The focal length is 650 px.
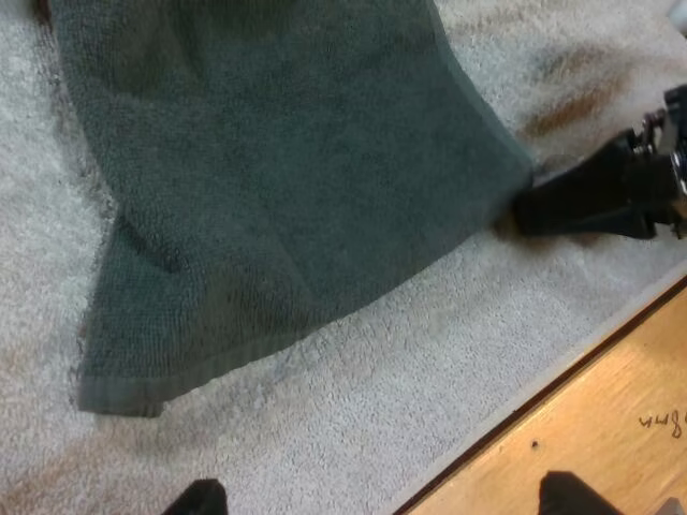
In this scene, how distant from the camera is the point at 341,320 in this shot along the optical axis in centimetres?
33.4

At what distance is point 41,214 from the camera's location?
289 mm

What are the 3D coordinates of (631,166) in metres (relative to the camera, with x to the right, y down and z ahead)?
(0.126, -0.047, 0.304)

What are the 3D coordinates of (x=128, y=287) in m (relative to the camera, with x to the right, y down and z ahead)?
(-0.097, 0.008, 0.279)

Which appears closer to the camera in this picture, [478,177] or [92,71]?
[92,71]

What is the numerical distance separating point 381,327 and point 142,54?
17.4cm

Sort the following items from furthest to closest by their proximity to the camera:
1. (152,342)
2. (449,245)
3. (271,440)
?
(449,245)
(271,440)
(152,342)

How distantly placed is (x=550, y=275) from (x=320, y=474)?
0.181 meters

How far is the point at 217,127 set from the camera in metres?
0.318

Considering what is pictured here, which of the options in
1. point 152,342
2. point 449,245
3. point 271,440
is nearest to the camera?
point 152,342

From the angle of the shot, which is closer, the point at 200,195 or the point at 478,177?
the point at 200,195

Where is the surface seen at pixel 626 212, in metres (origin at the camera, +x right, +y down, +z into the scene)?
(0.130, -0.027, 0.318)

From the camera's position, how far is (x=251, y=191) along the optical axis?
12.57 inches

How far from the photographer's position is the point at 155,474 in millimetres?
287

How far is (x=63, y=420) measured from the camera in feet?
0.914

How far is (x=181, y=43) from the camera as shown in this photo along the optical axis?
312 mm

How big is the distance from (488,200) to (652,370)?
0.509 ft

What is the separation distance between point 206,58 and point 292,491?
213 millimetres

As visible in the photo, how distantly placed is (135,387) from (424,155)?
7.72 inches

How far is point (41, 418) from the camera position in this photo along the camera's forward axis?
0.275m

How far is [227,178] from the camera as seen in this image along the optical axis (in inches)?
12.32

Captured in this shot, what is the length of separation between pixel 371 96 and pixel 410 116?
2.5 centimetres
